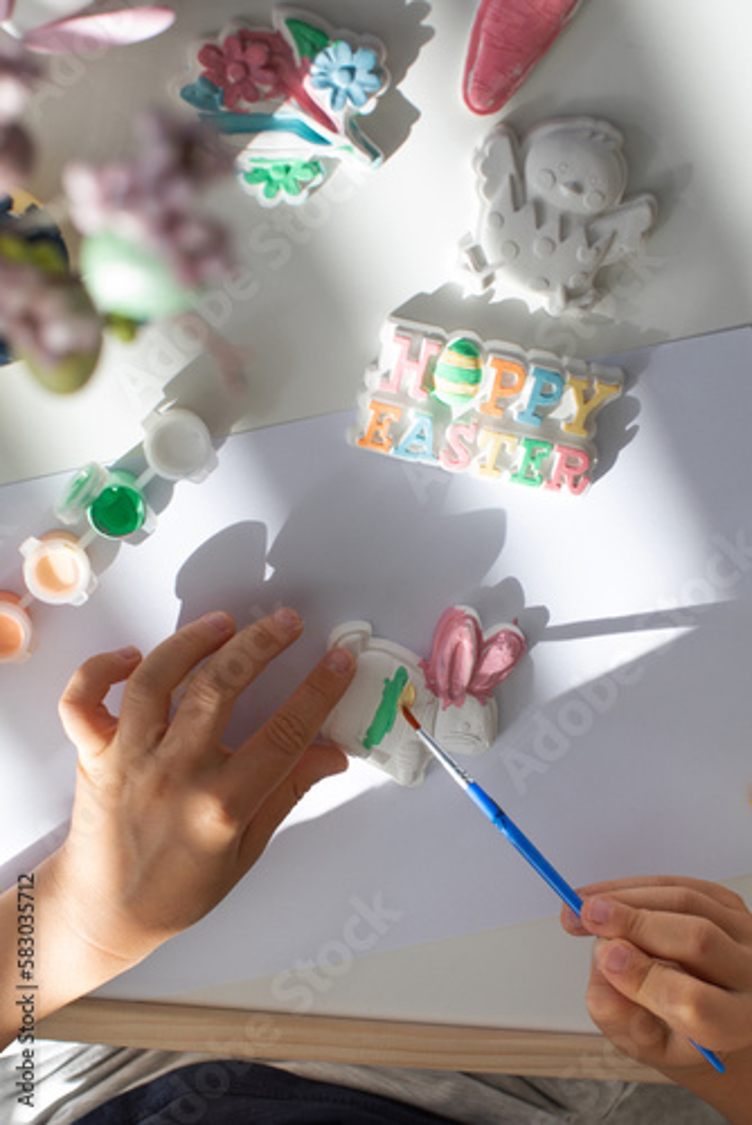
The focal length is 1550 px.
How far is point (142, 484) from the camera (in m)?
0.499
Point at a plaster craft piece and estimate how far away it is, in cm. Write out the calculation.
Location: (485, 408)
Opposite edges: (365, 385), (595, 428)
Span in the image = sqrt((595 - 365)^2 + (428 - 385)^2) = 234 px
True span: about 7.5 cm
Distance = focal length * true span / span in the image = 1550 * 7.5 / 234 = 49.7 cm
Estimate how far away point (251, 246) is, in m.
0.489
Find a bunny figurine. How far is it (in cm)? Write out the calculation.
Location: (422, 691)
Opposite edges: (332, 739), (523, 640)
Span in the image = sqrt((523 - 332)^2 + (739 - 640)^2) = 215 px
True span: about 7.1 cm
Distance = focal length * true span / span in the image = 1550 * 7.1 / 215 = 51.2 cm
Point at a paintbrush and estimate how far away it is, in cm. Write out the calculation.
Location: (514, 838)
Opposite edges: (401, 703), (721, 1072)
Span in the image = sqrt((721 - 401)^2 + (1072 - 703)^2) = 488 px
True span: about 14.8 cm
Distance = focal length * true span / span in the image = 1550 * 14.8 / 488 = 47.0 cm
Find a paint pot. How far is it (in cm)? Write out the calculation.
Location: (57, 570)
Opposite edges: (32, 538), (84, 601)
Span in the image = sqrt((84 - 32)^2 + (601 - 538)^2) = 82 px
True span: about 2.6 cm
Distance = focal length * true span / span in the image = 1550 * 2.6 / 82 = 49.1 cm
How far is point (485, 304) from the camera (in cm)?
49.9
